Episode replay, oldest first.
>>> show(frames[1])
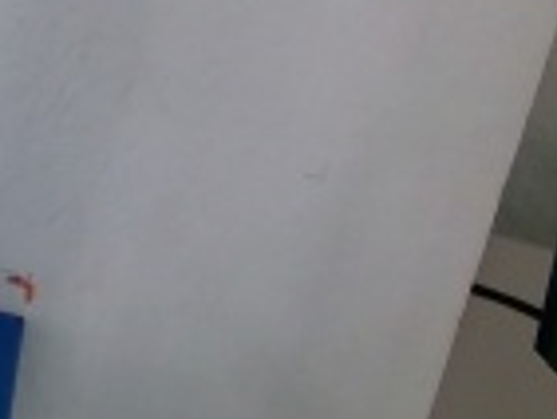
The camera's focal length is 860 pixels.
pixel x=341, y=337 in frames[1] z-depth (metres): 0.304
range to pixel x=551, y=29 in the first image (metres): 0.296
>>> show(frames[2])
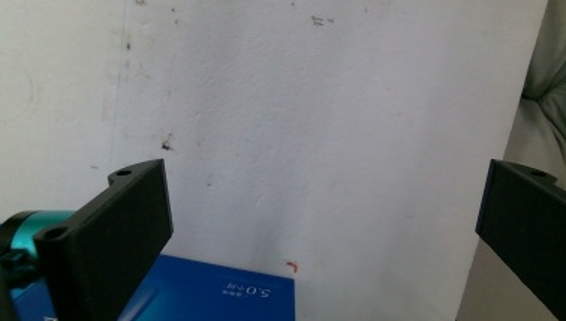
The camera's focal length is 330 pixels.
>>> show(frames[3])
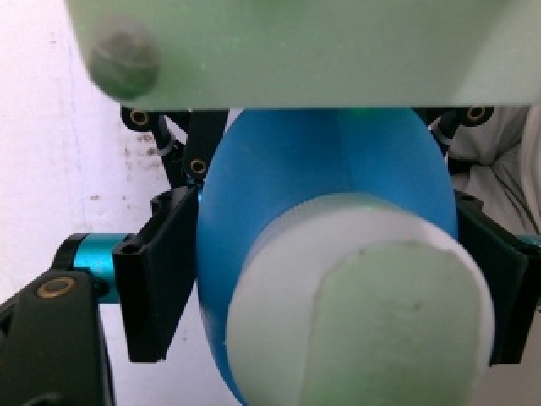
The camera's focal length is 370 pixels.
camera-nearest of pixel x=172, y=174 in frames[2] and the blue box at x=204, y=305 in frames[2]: blue box at x=204, y=305 in frames[2]
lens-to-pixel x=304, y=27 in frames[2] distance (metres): 0.235
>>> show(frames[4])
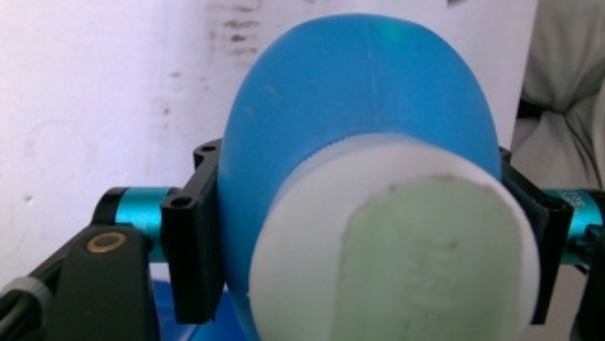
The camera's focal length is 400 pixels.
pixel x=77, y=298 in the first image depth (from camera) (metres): 0.279
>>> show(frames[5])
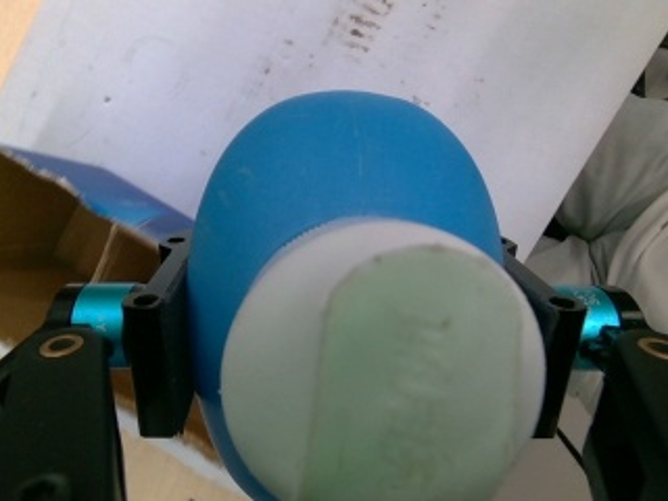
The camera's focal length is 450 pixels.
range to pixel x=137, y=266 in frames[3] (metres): 0.075
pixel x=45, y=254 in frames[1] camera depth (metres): 0.274
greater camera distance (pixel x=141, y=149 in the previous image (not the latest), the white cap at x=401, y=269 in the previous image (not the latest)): pixel x=141, y=149 in the previous image (not the latest)
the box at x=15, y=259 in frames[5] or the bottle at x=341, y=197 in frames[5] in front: bottle
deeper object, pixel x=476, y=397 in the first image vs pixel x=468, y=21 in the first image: pixel x=476, y=397 in the first image
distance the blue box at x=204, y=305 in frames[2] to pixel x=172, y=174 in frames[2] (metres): 0.098
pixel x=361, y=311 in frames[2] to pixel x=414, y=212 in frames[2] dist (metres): 0.094
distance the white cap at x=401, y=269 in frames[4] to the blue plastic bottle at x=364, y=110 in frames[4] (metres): 0.032
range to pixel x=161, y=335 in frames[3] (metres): 0.081
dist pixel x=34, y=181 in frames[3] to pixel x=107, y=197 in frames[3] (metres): 0.059
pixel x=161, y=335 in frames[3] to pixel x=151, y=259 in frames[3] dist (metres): 0.019
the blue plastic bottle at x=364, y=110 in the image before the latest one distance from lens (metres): 0.076
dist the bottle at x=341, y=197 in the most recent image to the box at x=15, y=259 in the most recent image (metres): 0.377
